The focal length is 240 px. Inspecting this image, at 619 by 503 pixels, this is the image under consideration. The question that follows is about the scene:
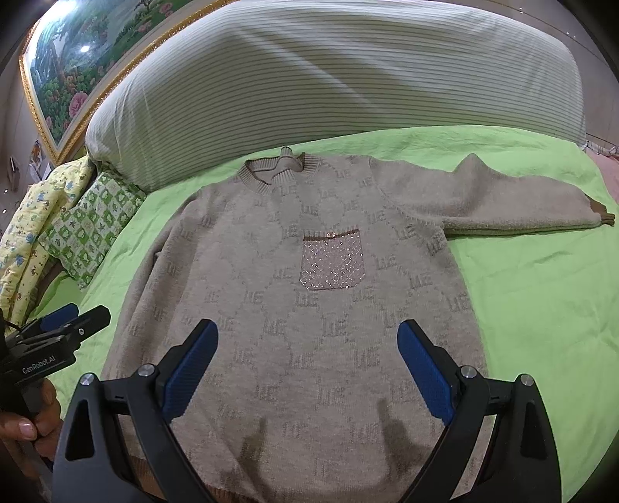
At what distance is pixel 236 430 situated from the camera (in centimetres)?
17.0

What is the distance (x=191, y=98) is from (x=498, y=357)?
2.031 ft

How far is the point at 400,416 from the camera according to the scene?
148 millimetres

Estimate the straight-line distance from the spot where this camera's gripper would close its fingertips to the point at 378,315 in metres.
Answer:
0.111

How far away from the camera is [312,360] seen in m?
0.208

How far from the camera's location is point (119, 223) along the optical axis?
1.689 feet

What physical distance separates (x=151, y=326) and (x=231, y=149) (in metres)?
0.390

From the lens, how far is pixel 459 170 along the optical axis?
28.9cm

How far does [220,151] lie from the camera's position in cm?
46.7

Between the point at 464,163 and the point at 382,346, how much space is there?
0.290m

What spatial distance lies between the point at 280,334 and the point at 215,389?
93 millimetres

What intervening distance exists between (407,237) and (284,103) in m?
0.334

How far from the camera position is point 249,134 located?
0.435m

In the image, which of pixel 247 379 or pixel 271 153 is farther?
pixel 271 153

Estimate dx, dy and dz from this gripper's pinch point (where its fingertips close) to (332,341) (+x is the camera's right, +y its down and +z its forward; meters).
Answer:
(0.020, 0.043, 0.086)

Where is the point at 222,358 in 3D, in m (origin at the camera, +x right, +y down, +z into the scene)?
(-0.093, 0.109, 0.227)

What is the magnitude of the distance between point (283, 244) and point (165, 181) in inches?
18.16

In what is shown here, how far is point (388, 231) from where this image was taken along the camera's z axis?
0.891 ft

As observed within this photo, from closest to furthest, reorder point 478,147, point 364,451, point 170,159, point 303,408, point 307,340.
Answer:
point 364,451 < point 303,408 < point 307,340 < point 478,147 < point 170,159

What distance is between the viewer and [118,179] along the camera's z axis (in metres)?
0.519

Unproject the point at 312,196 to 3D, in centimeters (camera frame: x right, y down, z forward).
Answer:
(0.4, -9.0, 34.6)

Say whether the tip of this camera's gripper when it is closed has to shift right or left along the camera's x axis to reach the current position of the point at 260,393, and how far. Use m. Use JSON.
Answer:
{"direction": "left", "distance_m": 0.048}

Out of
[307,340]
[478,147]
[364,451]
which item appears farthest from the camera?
[478,147]

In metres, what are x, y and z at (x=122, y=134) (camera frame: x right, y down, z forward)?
(-0.484, -0.316, 0.411)

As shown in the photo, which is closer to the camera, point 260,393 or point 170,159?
point 260,393

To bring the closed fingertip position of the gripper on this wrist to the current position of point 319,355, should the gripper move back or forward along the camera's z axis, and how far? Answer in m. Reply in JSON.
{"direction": "forward", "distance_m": 0.081}

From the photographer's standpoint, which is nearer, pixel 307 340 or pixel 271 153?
pixel 307 340
